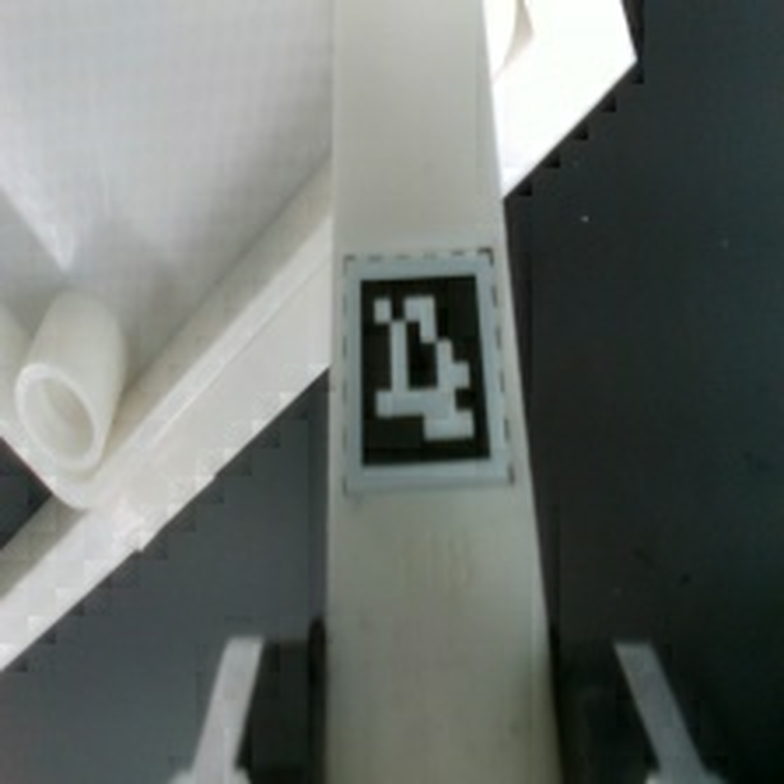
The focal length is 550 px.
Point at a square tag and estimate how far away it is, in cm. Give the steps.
Location: (425, 407)
Opposite edges: (349, 376), (502, 368)
Size in pixels = √((502 − 349)² + (376 − 368)²) = 153 px
Real size ≈ 2.4 cm
Depth = focal length × real size ÷ size in pixels = 550 × 2.4 ÷ 153 = 8.6 cm
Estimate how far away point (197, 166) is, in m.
0.199
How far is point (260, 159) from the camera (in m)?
0.197
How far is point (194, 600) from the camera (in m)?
0.314
